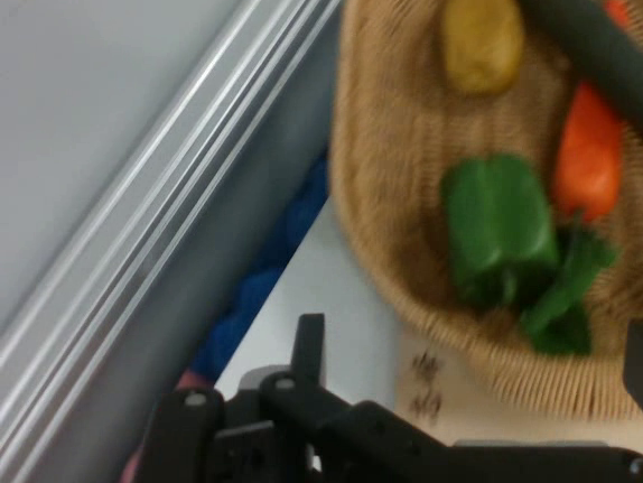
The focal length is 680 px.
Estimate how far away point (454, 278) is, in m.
0.42
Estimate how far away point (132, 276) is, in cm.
50.2
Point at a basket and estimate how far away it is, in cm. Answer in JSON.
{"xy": [370, 169], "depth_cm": 46.2}
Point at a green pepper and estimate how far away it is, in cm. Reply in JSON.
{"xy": [499, 226], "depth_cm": 39.2}
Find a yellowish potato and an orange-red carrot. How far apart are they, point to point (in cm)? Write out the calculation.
Yellowish potato: at (482, 29), depth ≈ 45.6 cm
Orange-red carrot: at (588, 164), depth ≈ 42.6 cm
Offset in the image plane ≈ 11.1 cm
Depth offset = 45.6 - 42.6 = 3.0 cm
Total distance = sqrt(offset in the image plane^2 + depth offset^2) = sqrt(11.1^2 + 3.0^2) = 11.5 cm
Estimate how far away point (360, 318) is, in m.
0.45
